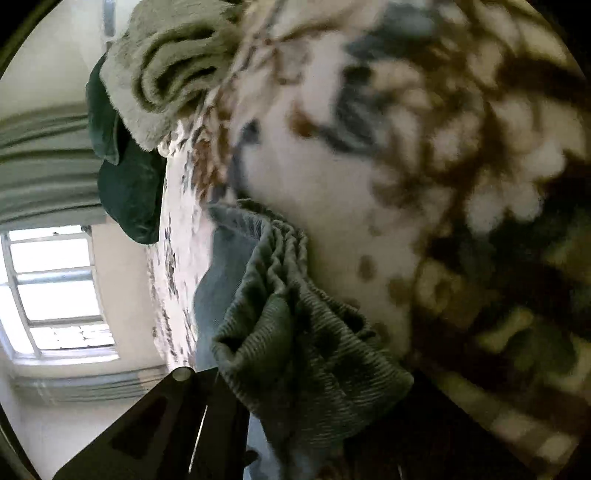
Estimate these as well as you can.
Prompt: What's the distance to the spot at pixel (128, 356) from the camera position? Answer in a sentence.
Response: It's 163.0 cm away.

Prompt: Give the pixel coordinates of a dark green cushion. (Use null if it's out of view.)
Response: (129, 192)

